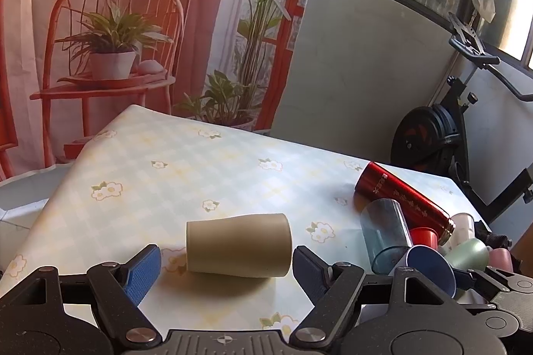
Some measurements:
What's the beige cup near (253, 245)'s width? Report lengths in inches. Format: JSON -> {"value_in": 2.4}
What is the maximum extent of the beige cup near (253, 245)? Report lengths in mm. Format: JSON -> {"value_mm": 103}
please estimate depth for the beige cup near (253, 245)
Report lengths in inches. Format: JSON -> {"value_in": 10.9}
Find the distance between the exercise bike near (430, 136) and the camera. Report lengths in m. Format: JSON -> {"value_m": 1.135}
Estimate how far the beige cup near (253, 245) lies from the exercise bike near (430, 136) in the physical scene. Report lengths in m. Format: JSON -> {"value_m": 1.328}
